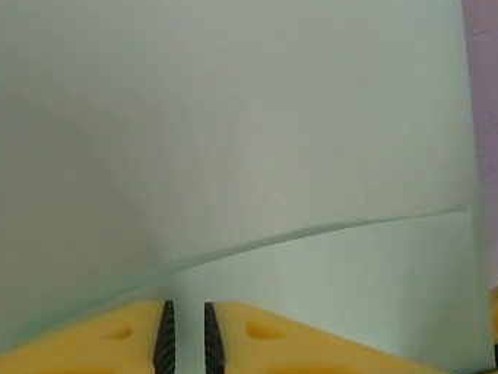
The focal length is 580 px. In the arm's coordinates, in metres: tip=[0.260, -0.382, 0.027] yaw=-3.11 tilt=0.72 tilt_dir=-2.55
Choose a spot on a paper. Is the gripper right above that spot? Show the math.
Paper: at (178, 24)
Where the gripper would land: (165, 315)
Offset right in the picture ≈ 0.003 m
Offset up in the picture ≈ 0.049 m
Picture right, in the arm's axes = (cos(yaw), sin(yaw)) = (cos(-3.11), sin(-3.11)) = (-1.000, -0.032)
Picture up, in the arm's axes = (-sin(yaw), cos(yaw)) = (0.032, -1.000)
Move = offset right * picture right + offset up * picture up = 0.003 * (-1.000, -0.032) + 0.049 * (0.032, -1.000) = (-0.001, -0.049) m
New position = tip + move = (0.260, -0.382) + (-0.001, -0.049) = (0.259, -0.431) m
Length of the move = sqrt((-0.001)^2 + (-0.049)^2) = 0.049 m
Lined up (within 0.02 m)? 0.049 >= 0.02, so no
